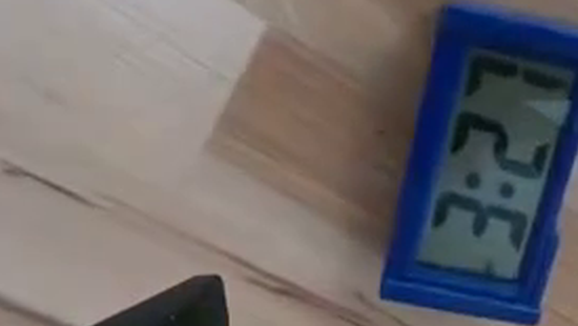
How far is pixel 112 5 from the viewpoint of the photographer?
0.495ft

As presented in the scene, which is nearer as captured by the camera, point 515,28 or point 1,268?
point 515,28

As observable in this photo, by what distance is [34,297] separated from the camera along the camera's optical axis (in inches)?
7.04

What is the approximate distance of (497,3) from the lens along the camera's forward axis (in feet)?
0.445

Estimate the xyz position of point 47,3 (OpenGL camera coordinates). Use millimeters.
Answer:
(-48, 33, -153)

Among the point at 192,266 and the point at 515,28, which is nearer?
the point at 515,28

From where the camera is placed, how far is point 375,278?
6.35 inches

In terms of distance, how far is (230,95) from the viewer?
0.501 feet

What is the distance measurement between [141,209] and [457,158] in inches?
2.89

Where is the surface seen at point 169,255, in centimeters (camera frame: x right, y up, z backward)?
(-2.7, -2.2, -16.9)

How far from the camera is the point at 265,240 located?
0.163m

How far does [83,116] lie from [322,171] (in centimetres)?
5.3

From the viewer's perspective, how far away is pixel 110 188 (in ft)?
0.542

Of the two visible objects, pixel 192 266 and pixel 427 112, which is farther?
pixel 192 266

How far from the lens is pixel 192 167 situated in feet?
0.524

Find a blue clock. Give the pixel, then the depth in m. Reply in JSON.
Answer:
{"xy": [501, 186], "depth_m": 0.141}

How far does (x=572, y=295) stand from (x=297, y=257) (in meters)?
0.067

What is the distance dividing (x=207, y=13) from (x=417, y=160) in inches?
2.09
